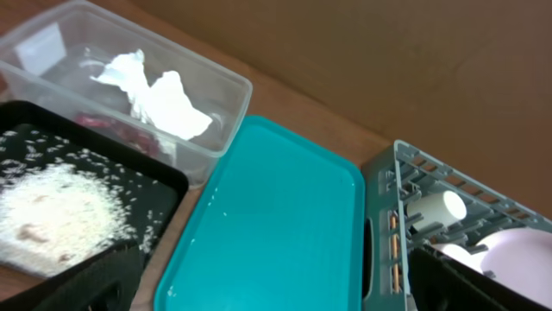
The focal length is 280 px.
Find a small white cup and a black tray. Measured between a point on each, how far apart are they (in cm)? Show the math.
Small white cup: pixel (442, 206), depth ≈ 52.8 cm
Black tray: pixel (37, 124), depth ≈ 40.8 cm
Offset in the image plane ≈ 68.0 cm
Depth offset = 52.8 − 40.8 = 12.0 cm
Total distance = √(offset in the image plane² + depth offset²) = √(68.0² + 12.0²) = 69.1 cm
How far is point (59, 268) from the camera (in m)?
0.333
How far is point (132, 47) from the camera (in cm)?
49.2
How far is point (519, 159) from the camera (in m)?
0.718
